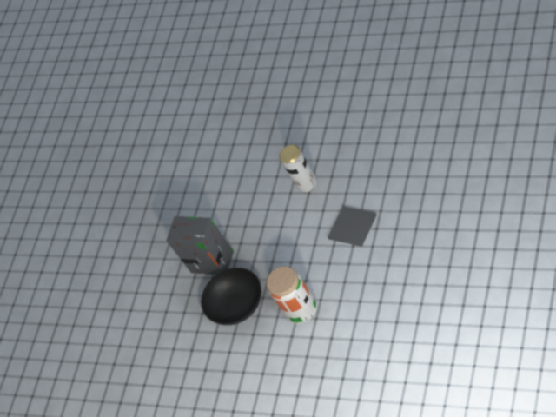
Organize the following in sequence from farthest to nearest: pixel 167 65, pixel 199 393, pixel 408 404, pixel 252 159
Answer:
pixel 167 65 > pixel 252 159 > pixel 199 393 > pixel 408 404

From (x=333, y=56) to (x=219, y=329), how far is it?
0.81m

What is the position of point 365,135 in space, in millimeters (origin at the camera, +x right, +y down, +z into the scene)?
(213, -179, 3528)

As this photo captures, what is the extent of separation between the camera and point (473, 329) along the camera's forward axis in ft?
10.27

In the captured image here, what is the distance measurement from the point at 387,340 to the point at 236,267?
1.479 ft

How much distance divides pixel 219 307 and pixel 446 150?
2.135ft

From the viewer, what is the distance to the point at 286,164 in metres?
3.40

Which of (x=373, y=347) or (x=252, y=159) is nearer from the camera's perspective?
(x=373, y=347)

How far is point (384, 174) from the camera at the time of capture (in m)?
3.44

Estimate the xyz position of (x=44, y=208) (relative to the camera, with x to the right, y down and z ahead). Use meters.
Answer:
(-0.608, 0.001, 3.765)

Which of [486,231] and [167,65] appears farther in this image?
[167,65]

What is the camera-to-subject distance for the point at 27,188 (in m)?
3.83

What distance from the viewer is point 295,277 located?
125.82 inches

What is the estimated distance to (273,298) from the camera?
3227 millimetres

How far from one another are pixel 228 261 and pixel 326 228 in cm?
24.7

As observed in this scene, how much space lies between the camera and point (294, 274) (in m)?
3.20

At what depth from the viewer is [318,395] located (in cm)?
317.6
